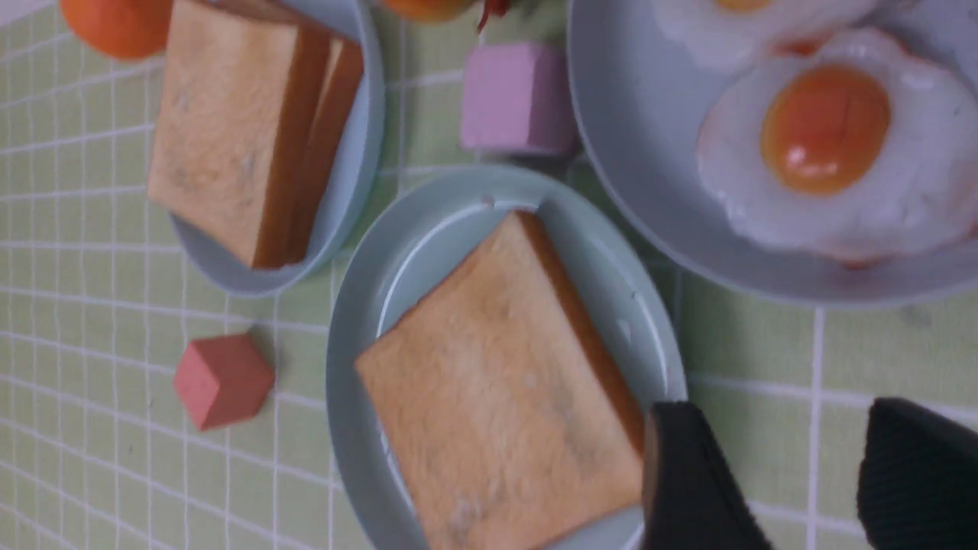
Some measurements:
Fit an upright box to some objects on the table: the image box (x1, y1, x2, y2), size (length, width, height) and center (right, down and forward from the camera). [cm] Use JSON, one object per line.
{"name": "pink cube", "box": [461, 43, 577, 156], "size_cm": [4.0, 3.5, 3.4], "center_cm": [1.5, -6.6, 27.7]}

